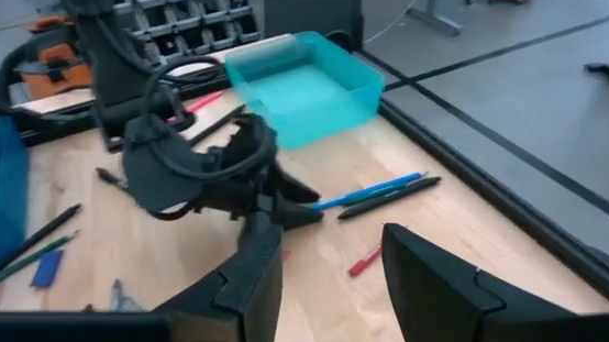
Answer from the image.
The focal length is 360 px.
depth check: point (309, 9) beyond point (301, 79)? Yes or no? yes
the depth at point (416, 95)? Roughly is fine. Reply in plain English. Maybe 2242 mm.
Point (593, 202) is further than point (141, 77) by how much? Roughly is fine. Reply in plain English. Estimated 1143 mm.
